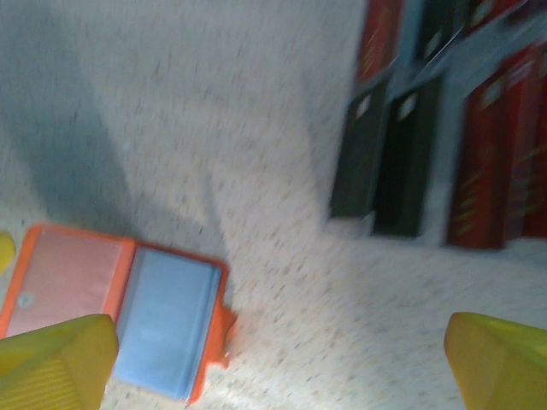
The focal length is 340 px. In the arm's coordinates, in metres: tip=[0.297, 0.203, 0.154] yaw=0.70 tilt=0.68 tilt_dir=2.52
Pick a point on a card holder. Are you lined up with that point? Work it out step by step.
Card holder: pixel (120, 303)
Spot straight below the gripper: (319, 298)
Gap right in the picture: about -0.145 m
Gap up in the picture: about -0.005 m
Picture right, in the arm's axes = (cos(yaw), sin(yaw)) = (cos(0.70), sin(0.70)) = (0.765, 0.644)
Picture up, in the arm's axes = (-sin(yaw), cos(yaw)) = (-0.644, 0.765)
Move = gap right * picture right + gap up * picture up = -0.145 * (0.765, 0.644) + (-0.005) * (-0.644, 0.765) = (-0.108, -0.097) m
New position = tip + move = (0.297, 0.203) + (-0.108, -0.097) = (0.189, 0.106) m
Length of the move = sqrt((-0.108)^2 + (-0.097)^2) = 0.145 m
Lined up (within 0.02 m)? 0.145 >= 0.02, so no
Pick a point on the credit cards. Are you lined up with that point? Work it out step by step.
Credit cards: pixel (409, 162)
Spot straight below the gripper: (319, 298)
Gap right in the picture: about 0.054 m
Gap up in the picture: about 0.071 m
Picture right, in the arm's axes = (cos(yaw), sin(yaw)) = (cos(0.70), sin(0.70)) = (0.765, 0.644)
Picture up, in the arm's axes = (-sin(yaw), cos(yaw)) = (-0.644, 0.765)
Move = gap right * picture right + gap up * picture up = 0.054 * (0.765, 0.644) + 0.071 * (-0.644, 0.765) = (-0.004, 0.089) m
New position = tip + move = (0.297, 0.203) + (-0.004, 0.089) = (0.293, 0.292) m
Length of the move = sqrt((-0.004)^2 + 0.089^2) = 0.089 m
Lined up (within 0.02 m)? 0.089 >= 0.02, so no
